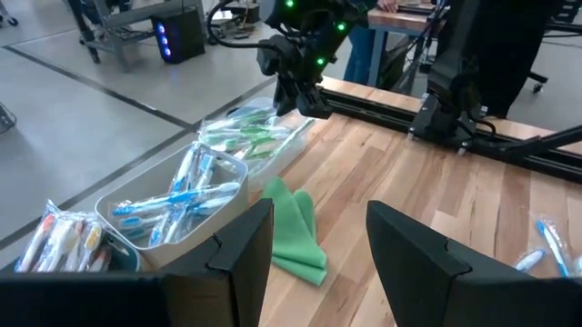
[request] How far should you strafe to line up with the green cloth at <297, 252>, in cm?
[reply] 0.4 to the left
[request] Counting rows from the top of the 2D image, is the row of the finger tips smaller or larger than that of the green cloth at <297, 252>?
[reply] smaller
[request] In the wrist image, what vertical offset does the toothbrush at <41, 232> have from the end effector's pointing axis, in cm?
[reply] 14.6 down
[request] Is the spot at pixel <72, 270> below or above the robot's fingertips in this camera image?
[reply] below
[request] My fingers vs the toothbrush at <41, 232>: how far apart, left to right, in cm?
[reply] 32.3 to the left
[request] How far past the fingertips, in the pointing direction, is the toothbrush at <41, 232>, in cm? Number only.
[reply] 21.3
